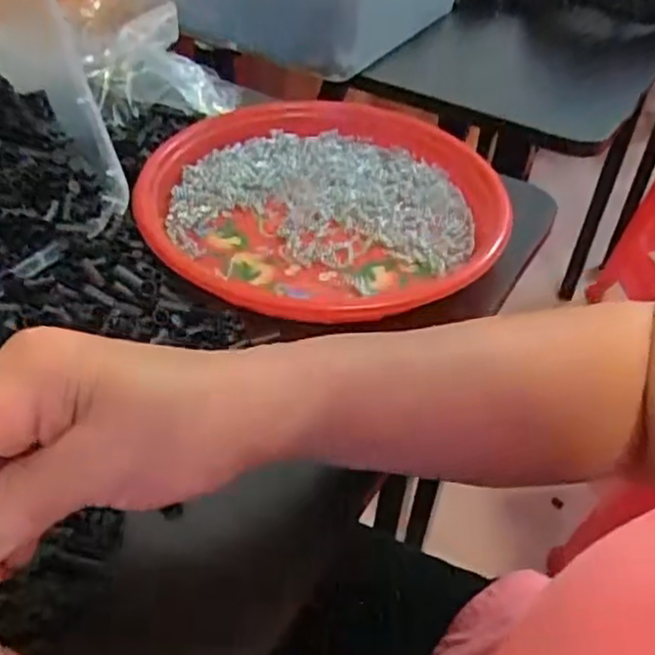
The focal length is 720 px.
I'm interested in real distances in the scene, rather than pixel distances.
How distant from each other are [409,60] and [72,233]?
49.2 cm

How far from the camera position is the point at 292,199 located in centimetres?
48.9

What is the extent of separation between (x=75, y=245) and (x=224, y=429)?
218mm

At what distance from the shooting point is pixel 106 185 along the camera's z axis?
17.11 inches

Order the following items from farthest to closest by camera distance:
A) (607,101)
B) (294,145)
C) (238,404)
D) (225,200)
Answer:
(607,101)
(294,145)
(225,200)
(238,404)

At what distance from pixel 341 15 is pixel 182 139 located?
35.9cm

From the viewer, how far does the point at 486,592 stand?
47.5 centimetres

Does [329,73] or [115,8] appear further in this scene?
[329,73]

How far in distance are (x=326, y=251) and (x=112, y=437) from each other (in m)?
0.262

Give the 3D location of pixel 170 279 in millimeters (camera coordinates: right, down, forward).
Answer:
(-89, -27, 408)

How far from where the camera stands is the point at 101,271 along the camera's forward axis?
0.407m

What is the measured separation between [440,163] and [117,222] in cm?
23.9

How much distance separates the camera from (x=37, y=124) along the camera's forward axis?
1.366ft

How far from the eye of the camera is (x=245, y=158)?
1.710 feet

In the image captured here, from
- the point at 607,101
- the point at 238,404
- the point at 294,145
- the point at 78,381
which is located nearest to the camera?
the point at 78,381

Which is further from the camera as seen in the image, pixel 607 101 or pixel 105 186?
pixel 607 101

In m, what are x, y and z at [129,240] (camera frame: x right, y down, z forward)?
(-0.117, -0.052, 0.424)

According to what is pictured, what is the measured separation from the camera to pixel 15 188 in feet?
1.312

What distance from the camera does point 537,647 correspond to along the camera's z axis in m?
0.244

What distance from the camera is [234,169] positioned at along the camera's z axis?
0.511 metres

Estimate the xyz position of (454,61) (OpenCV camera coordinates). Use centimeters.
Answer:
(14.4, -30.3, 81.5)

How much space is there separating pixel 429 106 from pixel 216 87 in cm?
18.7

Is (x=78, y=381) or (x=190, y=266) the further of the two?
(x=190, y=266)
